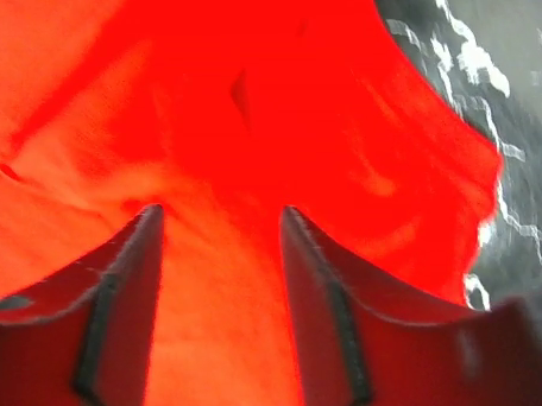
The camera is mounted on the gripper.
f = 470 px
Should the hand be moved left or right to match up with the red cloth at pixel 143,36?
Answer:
Left.
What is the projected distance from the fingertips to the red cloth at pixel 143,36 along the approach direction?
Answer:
4.4 inches.
